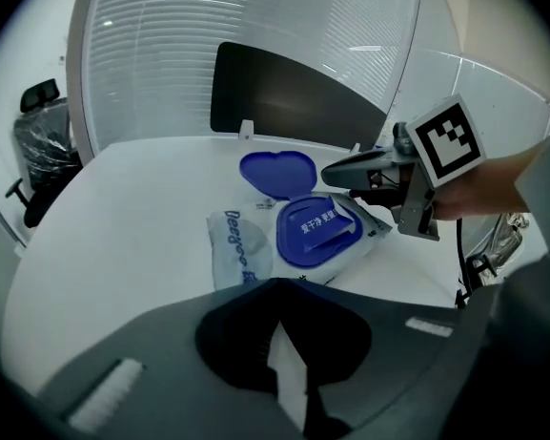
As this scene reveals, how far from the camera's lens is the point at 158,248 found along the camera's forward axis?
113mm

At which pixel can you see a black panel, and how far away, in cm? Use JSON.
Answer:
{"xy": [298, 102], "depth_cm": 34.0}

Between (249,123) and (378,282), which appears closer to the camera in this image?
(378,282)

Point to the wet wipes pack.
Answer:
(236, 249)

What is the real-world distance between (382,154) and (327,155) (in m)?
0.338

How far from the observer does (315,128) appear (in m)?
0.421

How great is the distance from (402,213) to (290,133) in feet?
1.287

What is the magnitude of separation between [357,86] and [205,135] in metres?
0.568

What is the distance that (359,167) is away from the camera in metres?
0.137

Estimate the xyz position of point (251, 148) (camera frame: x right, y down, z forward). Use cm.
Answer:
(-6.0, -17.7, 33.0)

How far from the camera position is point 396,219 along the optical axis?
14.5 centimetres

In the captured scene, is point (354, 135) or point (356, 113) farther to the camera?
point (354, 135)

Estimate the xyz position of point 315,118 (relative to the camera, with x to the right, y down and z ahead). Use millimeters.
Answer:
(130, -329, 396)

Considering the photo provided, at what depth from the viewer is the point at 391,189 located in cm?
13.0

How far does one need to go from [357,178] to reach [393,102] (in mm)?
794

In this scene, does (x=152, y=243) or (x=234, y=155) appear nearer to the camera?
(x=152, y=243)

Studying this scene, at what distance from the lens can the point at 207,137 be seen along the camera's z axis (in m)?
0.331

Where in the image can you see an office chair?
[41,150]

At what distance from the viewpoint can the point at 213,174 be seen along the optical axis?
21.6 centimetres

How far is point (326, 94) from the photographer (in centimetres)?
34.4
